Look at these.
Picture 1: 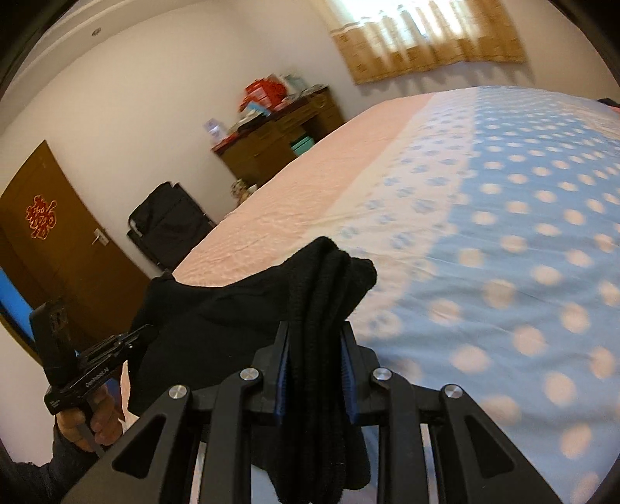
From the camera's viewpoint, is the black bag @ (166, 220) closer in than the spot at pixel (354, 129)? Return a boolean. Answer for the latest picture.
false
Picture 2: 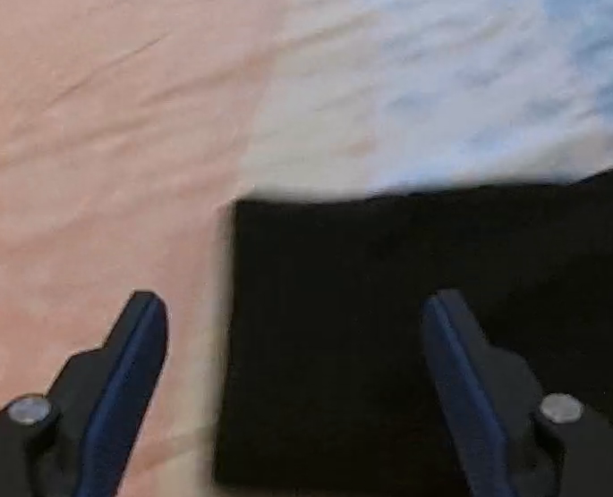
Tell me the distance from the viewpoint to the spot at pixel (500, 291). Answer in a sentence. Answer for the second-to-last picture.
I'd say 164 mm.
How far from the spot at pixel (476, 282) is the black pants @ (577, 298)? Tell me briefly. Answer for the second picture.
Roughly 44 mm.
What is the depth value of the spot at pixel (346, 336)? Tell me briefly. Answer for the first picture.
Approximately 103 mm.
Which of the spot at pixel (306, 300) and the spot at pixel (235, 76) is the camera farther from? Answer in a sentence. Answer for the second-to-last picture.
The farther one is the spot at pixel (235, 76).
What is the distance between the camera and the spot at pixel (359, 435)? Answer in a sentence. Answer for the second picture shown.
The camera is 164 mm from the spot at pixel (359, 435).
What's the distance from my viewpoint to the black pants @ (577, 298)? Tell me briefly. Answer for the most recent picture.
Roughly 200 mm.
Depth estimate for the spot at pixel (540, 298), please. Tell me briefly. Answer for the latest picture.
Approximately 199 mm.
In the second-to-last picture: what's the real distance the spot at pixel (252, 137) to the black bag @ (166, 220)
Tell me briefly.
Looks like 918 mm.
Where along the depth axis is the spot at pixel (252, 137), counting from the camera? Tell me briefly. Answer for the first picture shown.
1523 mm or so.
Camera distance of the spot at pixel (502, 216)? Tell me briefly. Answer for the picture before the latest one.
Roughly 211 mm from the viewpoint.
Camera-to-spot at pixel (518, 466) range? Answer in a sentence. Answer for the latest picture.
It's about 72 mm away.
